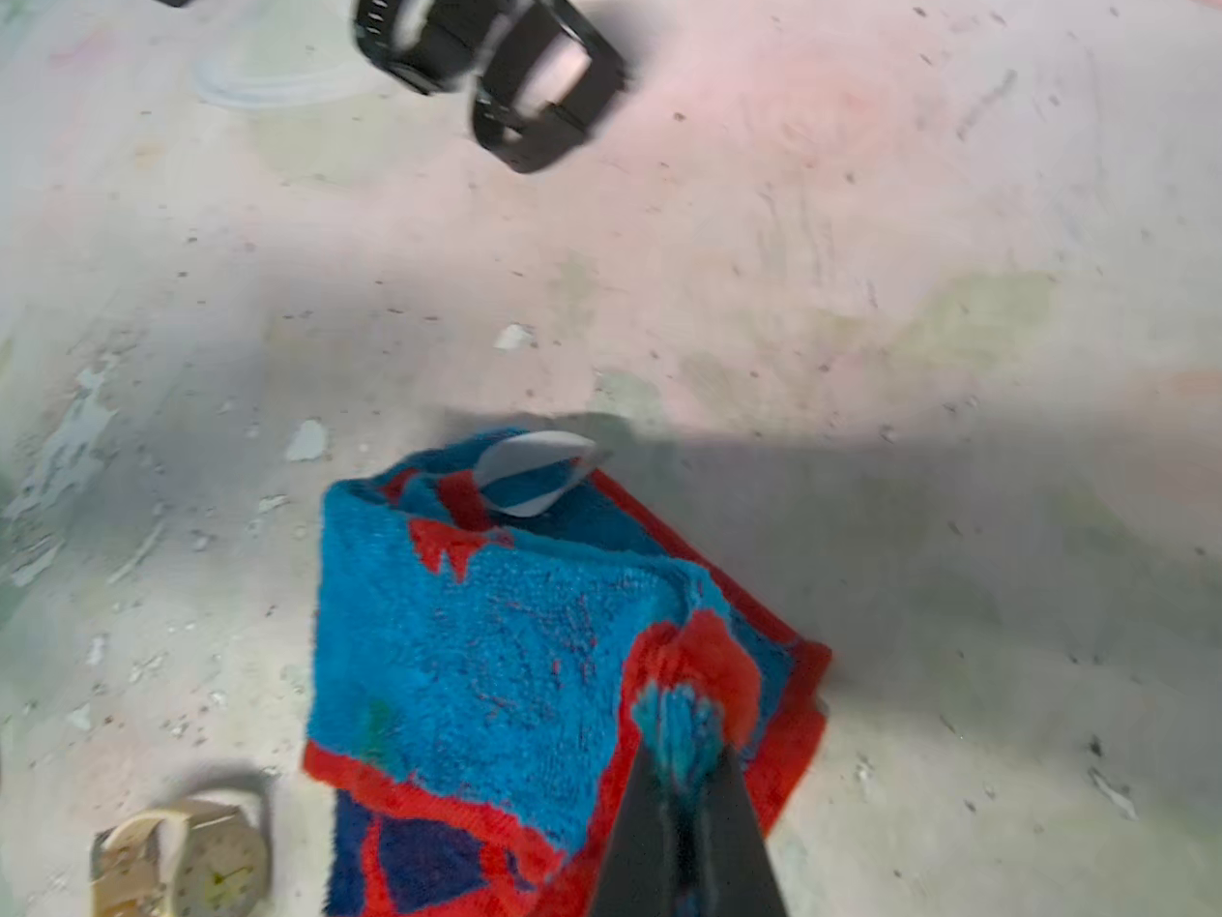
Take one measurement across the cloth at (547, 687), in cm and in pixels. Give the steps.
True span ≈ 14.4 cm
Opposite edges: (314, 687), (815, 687)
Span in pixels = 815 − 314 = 501 px
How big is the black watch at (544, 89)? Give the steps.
True span ≈ 6.0 cm
Opposite edges: (496, 156), (591, 24)
Span in pixels = √((591 − 496)² + (156 − 24)²) = 163 px
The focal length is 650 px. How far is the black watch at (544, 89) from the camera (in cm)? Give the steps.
Depth = focal length × true span / span in pixels = 650 × 6.0 / 163 = 23.9 cm
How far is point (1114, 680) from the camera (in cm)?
17.0
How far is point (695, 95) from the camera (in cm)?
26.6
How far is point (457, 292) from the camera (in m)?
0.28
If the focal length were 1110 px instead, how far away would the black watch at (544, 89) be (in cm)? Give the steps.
Depth = focal length × true span / span in pixels = 1110 × 6.0 / 163 = 40.9 cm
